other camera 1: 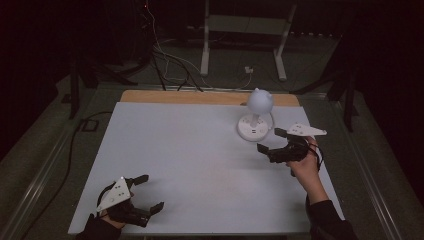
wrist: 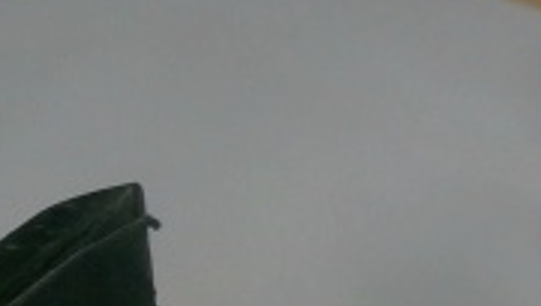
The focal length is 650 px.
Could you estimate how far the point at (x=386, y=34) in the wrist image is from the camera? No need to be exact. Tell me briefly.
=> The point at (x=386, y=34) in the wrist image sits about 40 cm away.
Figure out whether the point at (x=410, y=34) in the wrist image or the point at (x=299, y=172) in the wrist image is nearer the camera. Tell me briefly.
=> I'd say the point at (x=299, y=172) in the wrist image.
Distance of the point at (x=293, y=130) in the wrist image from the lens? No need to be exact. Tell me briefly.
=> It's 35 cm away.
